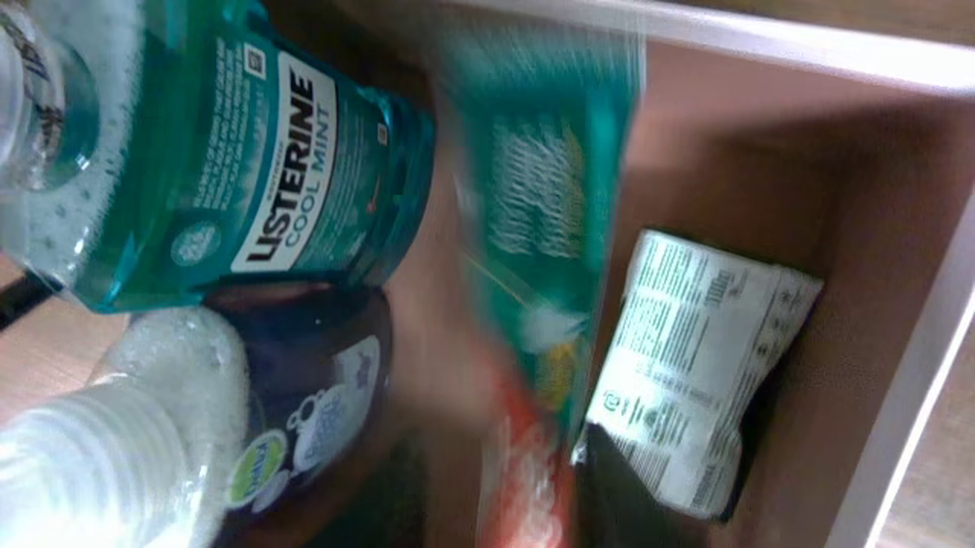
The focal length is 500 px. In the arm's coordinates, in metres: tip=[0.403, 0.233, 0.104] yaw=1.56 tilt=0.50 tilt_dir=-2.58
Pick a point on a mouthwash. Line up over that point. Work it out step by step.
Mouthwash: at (210, 168)
Going straight down, the gripper lands at: (561, 355)
Error right in the image ~ -0.060 m
Error up in the image ~ 0.056 m
Image right, in the arm's axes = (cos(yaw), sin(yaw)) = (cos(1.56), sin(1.56)) = (0.011, 1.000)
Image up, in the arm's axes = (-sin(yaw), cos(yaw)) = (-1.000, 0.011)
Move = error right * image right + error up * image up = -0.060 * (0.011, 1.000) + 0.056 * (-1.000, 0.011) = (-0.057, -0.059) m
New position = tip + move = (0.403, 0.233) + (-0.057, -0.059) = (0.346, 0.174) m
Distance to move = sqrt((-0.057)**2 + (-0.059)**2) = 0.082 m
Lined up before the move (within 0.02 m)? 0.082 >= 0.02, so no
